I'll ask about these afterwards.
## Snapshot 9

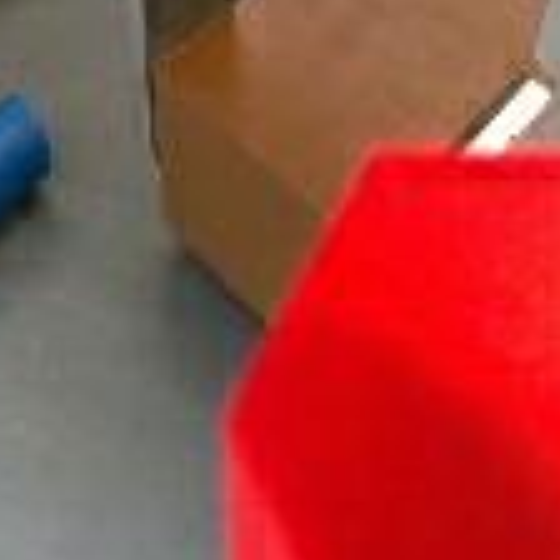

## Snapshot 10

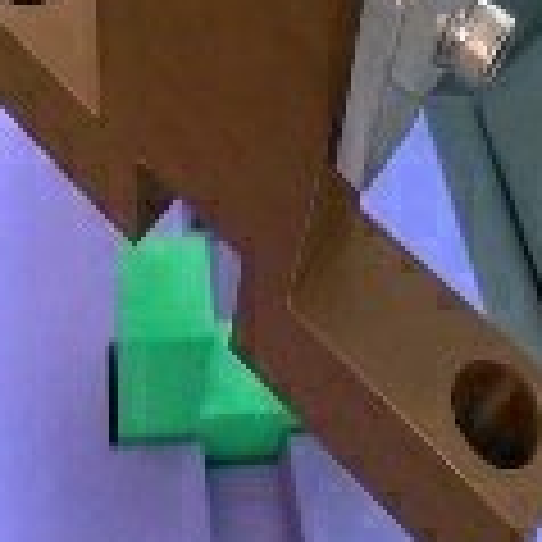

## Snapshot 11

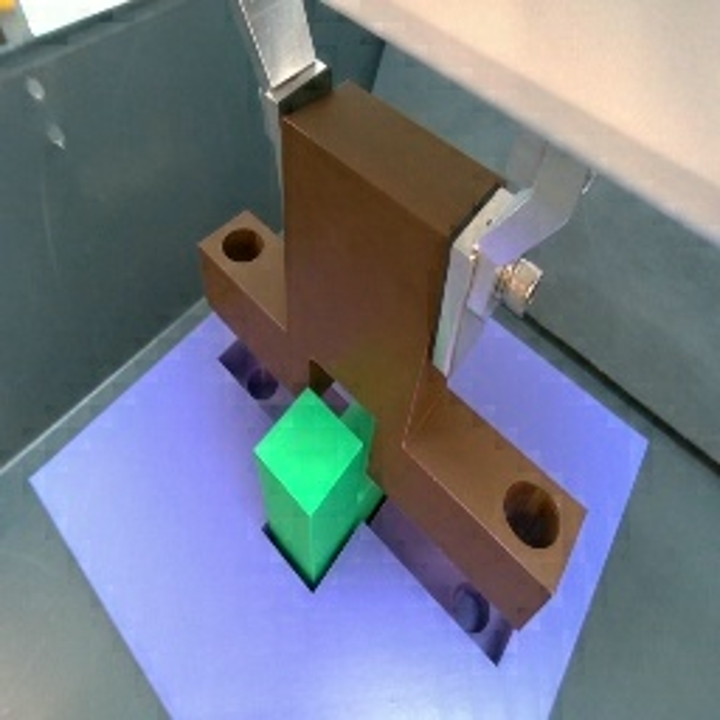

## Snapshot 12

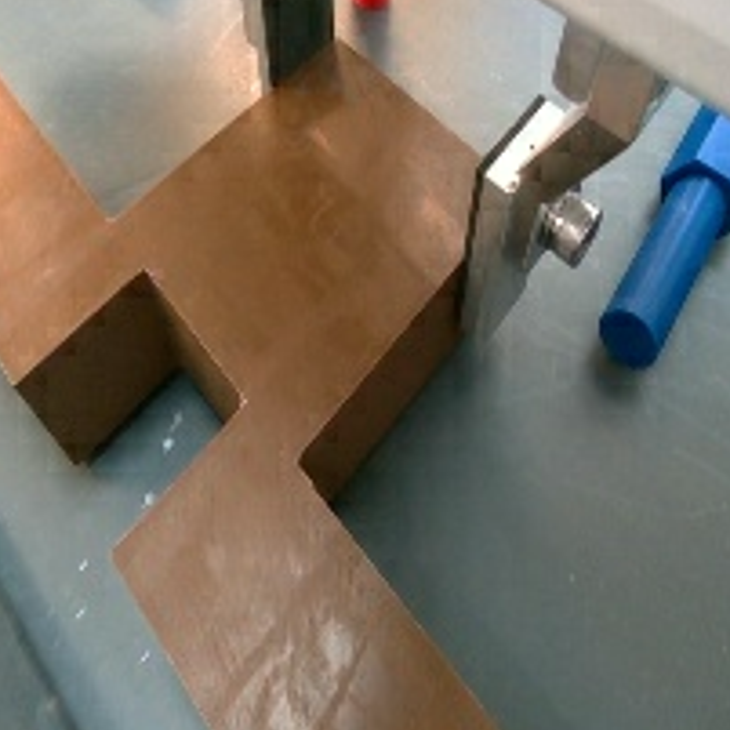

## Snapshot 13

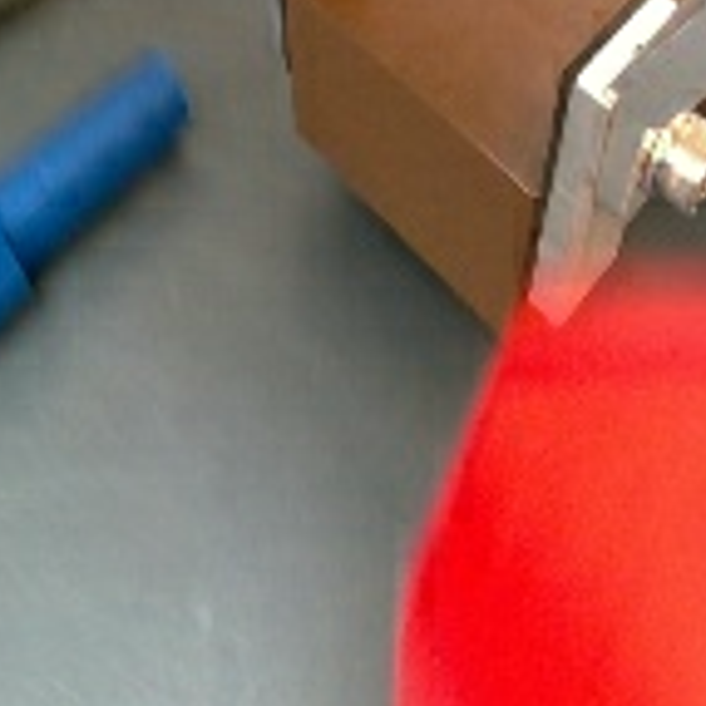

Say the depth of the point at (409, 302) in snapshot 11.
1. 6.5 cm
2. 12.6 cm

2. 12.6 cm

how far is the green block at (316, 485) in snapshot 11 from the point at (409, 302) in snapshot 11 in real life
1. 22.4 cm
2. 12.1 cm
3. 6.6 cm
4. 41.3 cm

3. 6.6 cm

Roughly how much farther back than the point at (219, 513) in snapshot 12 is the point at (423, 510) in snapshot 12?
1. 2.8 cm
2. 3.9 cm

1. 2.8 cm

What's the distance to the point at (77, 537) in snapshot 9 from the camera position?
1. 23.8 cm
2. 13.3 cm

2. 13.3 cm

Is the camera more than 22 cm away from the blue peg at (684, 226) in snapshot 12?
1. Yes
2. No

2. No

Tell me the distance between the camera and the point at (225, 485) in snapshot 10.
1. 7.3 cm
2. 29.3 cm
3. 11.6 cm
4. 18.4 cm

2. 29.3 cm

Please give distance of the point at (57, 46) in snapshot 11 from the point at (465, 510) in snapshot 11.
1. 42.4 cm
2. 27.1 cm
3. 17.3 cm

2. 27.1 cm

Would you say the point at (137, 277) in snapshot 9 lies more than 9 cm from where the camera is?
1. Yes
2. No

1. Yes

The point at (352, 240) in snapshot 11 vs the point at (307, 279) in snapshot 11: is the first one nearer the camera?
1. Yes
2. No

1. Yes

